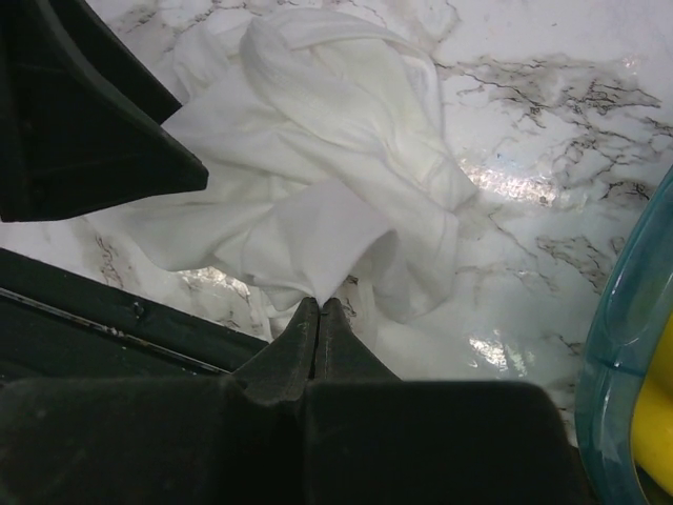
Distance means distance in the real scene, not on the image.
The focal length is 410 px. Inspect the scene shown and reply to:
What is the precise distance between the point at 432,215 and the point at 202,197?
0.430 ft

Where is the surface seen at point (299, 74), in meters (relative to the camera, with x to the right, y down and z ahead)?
(-0.022, -0.099, 0.225)

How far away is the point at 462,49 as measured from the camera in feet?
0.801

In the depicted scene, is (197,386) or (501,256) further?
(501,256)

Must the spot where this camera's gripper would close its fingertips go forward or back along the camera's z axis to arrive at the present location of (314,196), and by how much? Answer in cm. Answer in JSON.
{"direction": "forward", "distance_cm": 4.7}

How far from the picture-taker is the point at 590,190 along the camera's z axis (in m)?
0.239

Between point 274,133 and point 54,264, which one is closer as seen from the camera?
point 274,133

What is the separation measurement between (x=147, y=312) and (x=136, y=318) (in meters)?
0.010

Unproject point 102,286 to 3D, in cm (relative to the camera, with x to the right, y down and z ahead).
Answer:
(-17.1, 2.3, 29.5)

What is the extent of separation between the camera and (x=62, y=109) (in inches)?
5.73

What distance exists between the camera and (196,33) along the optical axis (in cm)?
24.4

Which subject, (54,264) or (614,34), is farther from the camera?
(54,264)

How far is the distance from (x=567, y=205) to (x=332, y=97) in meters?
0.151

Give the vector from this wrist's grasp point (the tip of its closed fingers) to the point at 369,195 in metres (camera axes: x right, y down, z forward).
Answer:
(0.022, -0.052, 0.074)

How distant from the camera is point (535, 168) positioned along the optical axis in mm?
243

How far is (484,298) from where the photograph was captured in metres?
0.253

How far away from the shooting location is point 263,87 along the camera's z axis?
225mm

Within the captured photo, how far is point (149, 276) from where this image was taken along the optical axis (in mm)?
287

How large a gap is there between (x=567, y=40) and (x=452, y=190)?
10.9 centimetres

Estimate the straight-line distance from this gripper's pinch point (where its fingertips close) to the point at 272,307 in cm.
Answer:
13.2

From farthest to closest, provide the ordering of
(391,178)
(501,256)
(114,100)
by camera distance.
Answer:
(501,256), (391,178), (114,100)

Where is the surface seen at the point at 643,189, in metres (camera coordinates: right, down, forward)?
(0.175, -0.037, 0.235)

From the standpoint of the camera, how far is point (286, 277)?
16.4 cm

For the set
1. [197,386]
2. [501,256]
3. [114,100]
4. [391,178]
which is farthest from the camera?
[501,256]

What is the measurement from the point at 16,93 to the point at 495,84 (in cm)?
23.1

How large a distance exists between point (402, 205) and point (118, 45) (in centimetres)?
16.2

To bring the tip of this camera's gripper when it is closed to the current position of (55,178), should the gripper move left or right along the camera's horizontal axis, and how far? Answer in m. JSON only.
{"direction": "left", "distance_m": 0.107}
